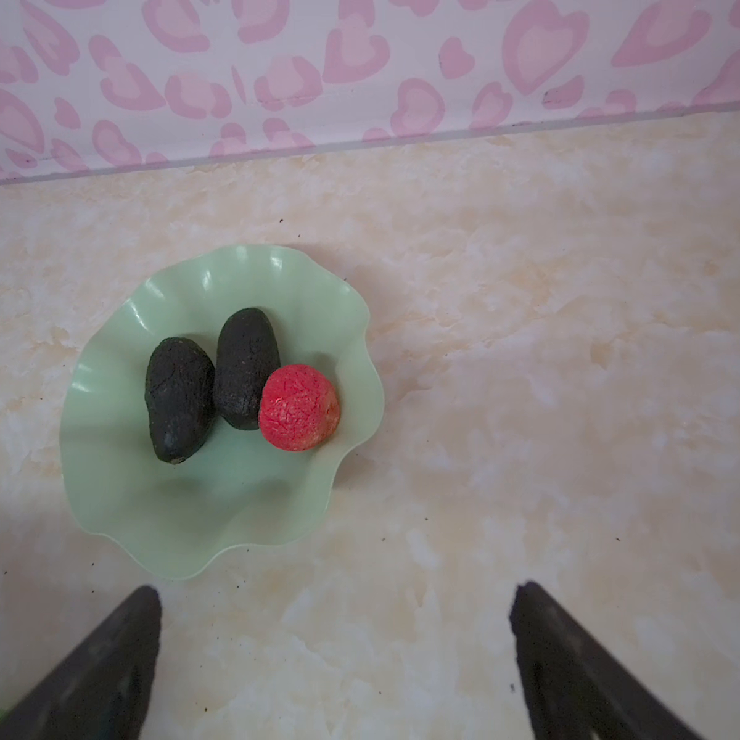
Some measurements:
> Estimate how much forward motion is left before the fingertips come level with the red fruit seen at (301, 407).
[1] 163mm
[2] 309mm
1
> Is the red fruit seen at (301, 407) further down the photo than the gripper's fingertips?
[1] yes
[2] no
2
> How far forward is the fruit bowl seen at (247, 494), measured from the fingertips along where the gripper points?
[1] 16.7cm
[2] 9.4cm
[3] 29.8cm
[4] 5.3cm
1
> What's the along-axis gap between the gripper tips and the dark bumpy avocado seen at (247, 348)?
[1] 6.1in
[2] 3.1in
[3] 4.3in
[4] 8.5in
4
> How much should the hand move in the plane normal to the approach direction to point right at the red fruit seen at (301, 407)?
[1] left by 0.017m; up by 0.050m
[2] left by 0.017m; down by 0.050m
2
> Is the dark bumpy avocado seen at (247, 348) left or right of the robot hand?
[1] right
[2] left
2
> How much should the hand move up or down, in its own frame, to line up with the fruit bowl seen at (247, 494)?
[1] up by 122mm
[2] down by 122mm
2
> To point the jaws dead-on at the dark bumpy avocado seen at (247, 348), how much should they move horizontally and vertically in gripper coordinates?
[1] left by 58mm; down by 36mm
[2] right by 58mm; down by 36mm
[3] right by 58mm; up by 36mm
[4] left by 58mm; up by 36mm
1
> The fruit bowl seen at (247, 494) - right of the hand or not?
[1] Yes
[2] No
2
